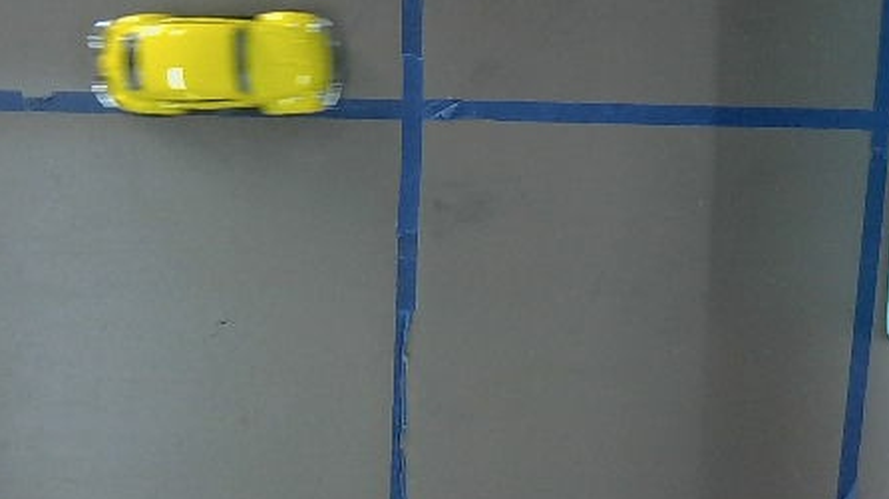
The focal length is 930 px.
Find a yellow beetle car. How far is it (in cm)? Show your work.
Position in the image: (168, 64)
Opposite edges: (96, 63), (337, 63)
Size in the image = 337 - 96 = 241 px
Actual size ≈ 11.4 cm
Depth = focal length * actual size / size in the image = 930 * 11.4 / 241 = 44.0 cm
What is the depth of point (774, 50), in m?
0.46
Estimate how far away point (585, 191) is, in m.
0.47
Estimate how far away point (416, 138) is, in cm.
46.2
